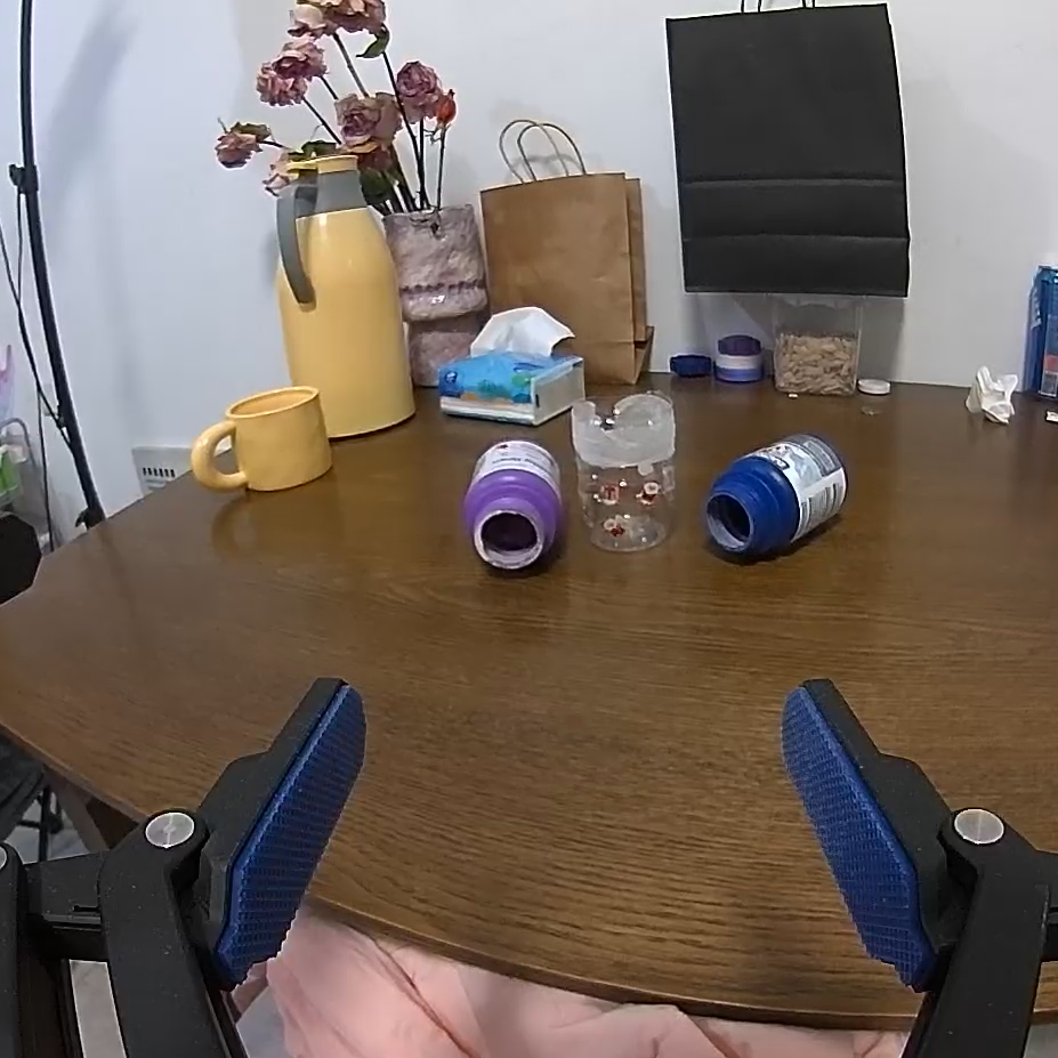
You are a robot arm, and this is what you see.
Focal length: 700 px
> If this photo were flipped left to right, would the blue bottle at (784, 489) appear to the right or left of the yellow mug?
Left.
> If this photo were mirrored left-to-right, would the yellow mug then appear to the right of the blue bottle at (784, 489)?
Yes.
> A laser rangefinder at the camera fires one pulse that strikes both the yellow mug and the blue bottle at (784, 489). Does the reflection off the yellow mug come back later?
Yes.
